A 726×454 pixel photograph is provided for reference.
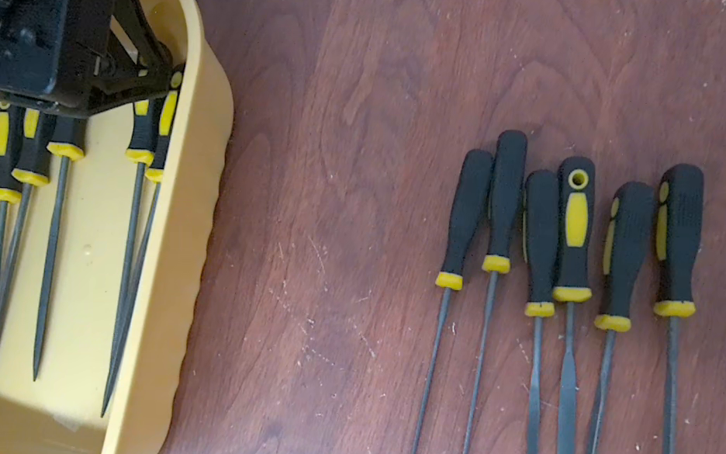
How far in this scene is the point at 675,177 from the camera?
22.9 cm

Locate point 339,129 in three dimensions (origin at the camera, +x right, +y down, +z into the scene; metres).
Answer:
(-0.012, -0.044, 0.277)

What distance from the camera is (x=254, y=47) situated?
0.969 feet

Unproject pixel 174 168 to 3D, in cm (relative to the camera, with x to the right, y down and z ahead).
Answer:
(-7.6, -2.1, 21.7)

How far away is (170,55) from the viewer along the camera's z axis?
257 millimetres

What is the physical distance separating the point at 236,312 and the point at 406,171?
10.9 centimetres

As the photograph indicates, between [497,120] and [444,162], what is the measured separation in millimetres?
32

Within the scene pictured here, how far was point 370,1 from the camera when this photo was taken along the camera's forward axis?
0.290 metres

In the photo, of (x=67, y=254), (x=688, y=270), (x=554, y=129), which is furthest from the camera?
(x=67, y=254)

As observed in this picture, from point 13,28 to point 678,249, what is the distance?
10.28 inches

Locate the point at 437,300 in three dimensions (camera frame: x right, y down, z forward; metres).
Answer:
(0.035, 0.034, 0.248)

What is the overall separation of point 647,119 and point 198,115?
0.670 ft

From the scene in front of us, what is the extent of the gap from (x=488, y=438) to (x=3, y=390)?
25.7 centimetres

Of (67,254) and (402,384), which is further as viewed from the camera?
(67,254)

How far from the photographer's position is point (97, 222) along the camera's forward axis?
0.288 metres

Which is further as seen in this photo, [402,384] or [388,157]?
[388,157]

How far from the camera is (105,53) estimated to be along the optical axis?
21.0 centimetres

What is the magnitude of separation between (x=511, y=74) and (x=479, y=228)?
7.3cm

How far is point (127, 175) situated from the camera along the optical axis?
29.2cm

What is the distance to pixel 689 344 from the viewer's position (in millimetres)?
227

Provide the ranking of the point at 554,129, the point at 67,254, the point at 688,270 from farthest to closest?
the point at 67,254 > the point at 554,129 > the point at 688,270

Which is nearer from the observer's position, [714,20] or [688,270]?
[688,270]

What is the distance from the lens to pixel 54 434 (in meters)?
0.265
